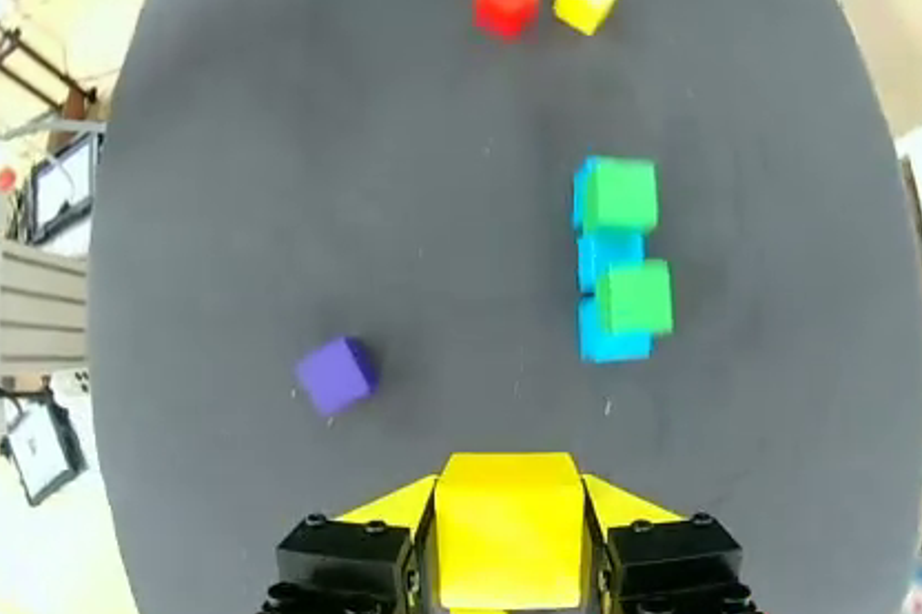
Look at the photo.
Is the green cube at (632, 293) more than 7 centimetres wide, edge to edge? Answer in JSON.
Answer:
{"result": false}
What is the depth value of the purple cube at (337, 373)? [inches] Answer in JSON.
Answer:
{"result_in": 8.5}
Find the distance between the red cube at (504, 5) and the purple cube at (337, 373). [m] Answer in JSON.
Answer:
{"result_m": 0.235}
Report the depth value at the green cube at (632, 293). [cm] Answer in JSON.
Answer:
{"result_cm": 20.9}
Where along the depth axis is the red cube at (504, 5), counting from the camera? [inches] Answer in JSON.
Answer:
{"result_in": 9.6}
